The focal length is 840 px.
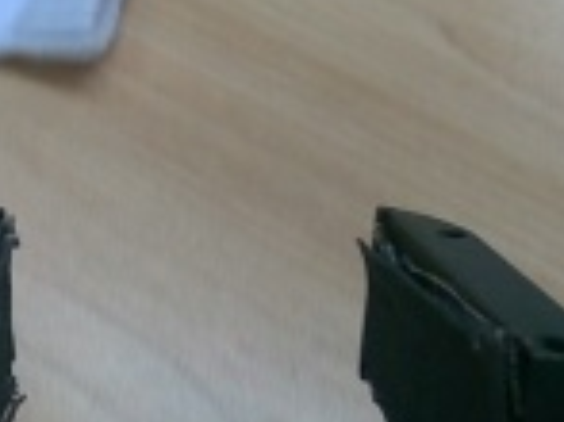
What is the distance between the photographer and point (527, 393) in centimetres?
7.6

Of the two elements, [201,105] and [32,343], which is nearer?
[32,343]

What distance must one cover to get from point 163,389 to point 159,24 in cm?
8.6

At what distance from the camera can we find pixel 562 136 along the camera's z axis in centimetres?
18.4

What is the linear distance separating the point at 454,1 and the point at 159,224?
0.088 metres

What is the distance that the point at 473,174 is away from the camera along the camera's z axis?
0.580 ft

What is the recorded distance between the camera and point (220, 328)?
0.506ft

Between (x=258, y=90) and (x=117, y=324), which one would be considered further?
(x=258, y=90)

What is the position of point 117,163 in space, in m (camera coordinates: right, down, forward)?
(-0.034, -0.010, 0.170)

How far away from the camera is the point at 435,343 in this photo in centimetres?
8.9

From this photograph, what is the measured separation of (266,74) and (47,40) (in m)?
0.048

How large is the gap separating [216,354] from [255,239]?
0.98 inches

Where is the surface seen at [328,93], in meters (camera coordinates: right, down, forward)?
(0.009, -0.025, 0.184)

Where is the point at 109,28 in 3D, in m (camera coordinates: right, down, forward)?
(-0.038, -0.040, 0.182)

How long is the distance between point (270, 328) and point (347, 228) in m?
0.026

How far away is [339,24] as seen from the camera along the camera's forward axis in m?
0.194

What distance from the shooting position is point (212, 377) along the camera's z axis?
0.149 meters

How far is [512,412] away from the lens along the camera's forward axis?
7.7 cm

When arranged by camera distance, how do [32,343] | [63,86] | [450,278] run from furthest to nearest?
[63,86] → [32,343] → [450,278]

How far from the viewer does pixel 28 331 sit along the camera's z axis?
14.9 centimetres

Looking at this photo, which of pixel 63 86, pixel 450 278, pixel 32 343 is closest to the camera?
pixel 450 278

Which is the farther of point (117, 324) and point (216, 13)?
point (216, 13)
